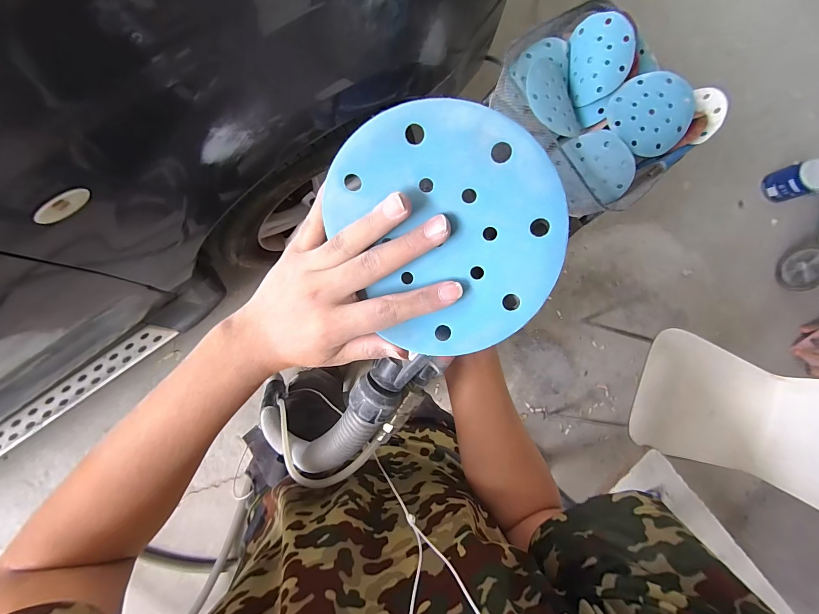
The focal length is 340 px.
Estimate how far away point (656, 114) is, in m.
0.605
